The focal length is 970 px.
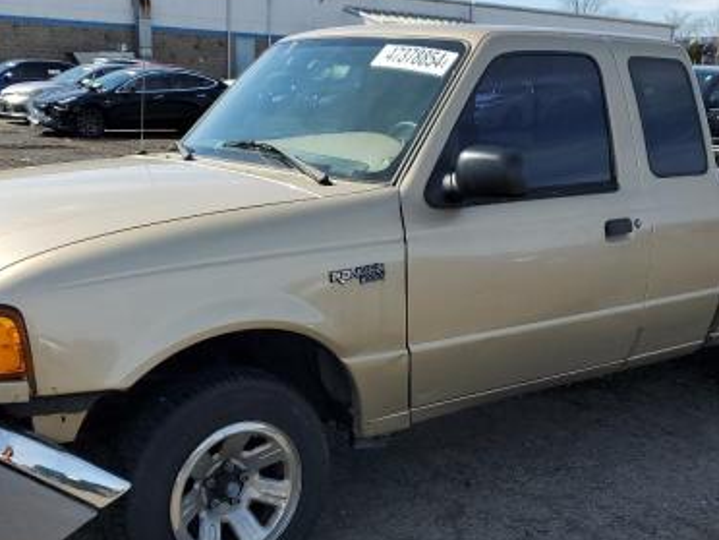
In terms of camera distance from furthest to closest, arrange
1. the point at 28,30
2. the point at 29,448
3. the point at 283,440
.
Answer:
the point at 28,30 → the point at 283,440 → the point at 29,448

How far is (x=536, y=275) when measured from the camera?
396 cm

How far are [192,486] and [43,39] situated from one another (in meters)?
39.0

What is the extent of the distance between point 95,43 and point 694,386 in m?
38.4

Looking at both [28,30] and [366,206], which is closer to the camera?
[366,206]

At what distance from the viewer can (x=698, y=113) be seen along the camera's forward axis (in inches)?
188

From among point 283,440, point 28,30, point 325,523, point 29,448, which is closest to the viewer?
point 29,448

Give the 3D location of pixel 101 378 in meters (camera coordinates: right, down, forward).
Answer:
(-0.78, 0.33, 2.91)

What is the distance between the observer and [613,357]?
14.7 ft

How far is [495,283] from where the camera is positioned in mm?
3829

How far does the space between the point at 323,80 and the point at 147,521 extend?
2075mm

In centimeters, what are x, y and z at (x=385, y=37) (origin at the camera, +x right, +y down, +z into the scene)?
(11, -100, 428)

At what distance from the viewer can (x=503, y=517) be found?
4068 mm

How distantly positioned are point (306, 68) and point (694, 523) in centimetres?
260

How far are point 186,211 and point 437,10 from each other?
149ft

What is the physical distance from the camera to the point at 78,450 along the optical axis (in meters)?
3.20

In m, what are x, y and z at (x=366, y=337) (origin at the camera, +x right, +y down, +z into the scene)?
(0.02, 0.24, 3.49)

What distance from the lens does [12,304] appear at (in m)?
2.78

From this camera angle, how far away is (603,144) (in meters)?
4.35

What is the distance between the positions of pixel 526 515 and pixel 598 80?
1937mm

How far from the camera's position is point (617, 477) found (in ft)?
14.8

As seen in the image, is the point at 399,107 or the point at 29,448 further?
the point at 399,107

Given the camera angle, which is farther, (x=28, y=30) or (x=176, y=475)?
(x=28, y=30)
